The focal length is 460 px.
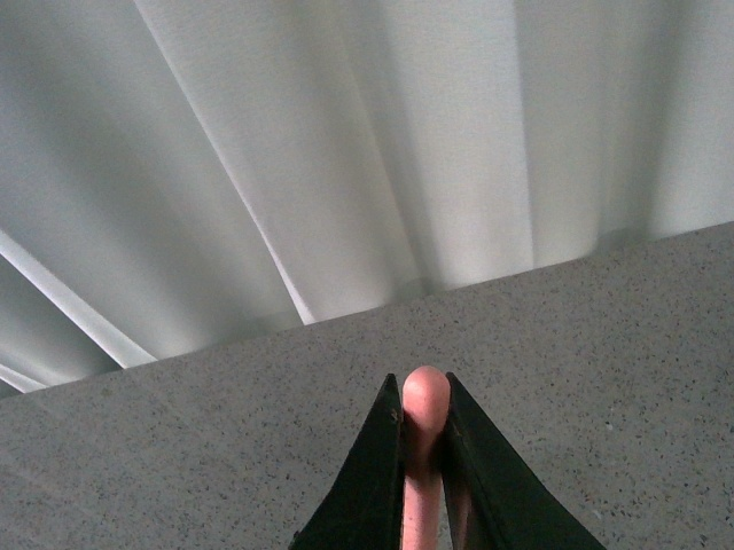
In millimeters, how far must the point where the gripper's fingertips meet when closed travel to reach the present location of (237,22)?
243

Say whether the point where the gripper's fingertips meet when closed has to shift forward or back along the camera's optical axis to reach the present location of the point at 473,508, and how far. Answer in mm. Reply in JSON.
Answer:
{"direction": "back", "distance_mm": 36}

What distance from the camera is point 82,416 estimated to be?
1.451ft

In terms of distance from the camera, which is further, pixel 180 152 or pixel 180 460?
pixel 180 460

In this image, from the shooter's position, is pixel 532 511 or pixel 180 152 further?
pixel 180 152

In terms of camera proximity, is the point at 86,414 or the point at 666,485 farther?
the point at 86,414

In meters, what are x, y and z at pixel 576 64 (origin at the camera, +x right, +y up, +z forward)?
(0.135, 0.140, 0.293)

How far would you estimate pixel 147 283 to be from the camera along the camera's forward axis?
0.41 metres

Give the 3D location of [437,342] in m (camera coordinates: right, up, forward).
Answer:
(0.059, -0.051, 0.382)

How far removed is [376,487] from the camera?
6.6 centimetres

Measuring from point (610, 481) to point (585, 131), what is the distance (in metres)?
0.24

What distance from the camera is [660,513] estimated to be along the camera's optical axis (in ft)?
0.83

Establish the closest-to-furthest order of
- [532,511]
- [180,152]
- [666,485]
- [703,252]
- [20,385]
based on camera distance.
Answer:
[532,511]
[666,485]
[180,152]
[703,252]
[20,385]

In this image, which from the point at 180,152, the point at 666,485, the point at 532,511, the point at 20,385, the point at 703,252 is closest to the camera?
the point at 532,511

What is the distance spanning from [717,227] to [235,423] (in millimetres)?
439

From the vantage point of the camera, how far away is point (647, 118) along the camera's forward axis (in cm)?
34.6

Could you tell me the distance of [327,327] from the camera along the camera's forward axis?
16.97 inches

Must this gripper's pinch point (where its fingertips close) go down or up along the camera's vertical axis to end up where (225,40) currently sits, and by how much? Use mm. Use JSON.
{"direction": "up", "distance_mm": 160}

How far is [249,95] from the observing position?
0.930ft

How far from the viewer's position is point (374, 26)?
0.28 m

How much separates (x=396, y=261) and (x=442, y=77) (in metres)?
0.17

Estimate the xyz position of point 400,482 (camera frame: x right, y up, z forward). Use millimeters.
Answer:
(6, -34, 75)

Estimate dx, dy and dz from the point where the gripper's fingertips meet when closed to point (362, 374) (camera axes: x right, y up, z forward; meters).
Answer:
(-0.011, -0.056, 0.281)

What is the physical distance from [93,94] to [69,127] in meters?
0.03

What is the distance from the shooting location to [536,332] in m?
0.36

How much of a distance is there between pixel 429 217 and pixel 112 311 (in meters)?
0.29

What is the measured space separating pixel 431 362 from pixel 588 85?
23.1 centimetres
